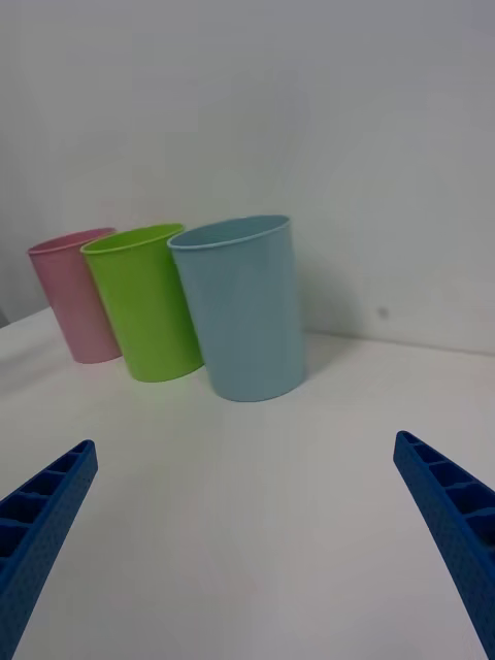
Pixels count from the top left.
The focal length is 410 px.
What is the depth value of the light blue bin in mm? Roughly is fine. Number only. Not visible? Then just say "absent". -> 476
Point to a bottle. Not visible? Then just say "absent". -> absent
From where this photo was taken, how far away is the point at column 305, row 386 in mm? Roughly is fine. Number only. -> 554
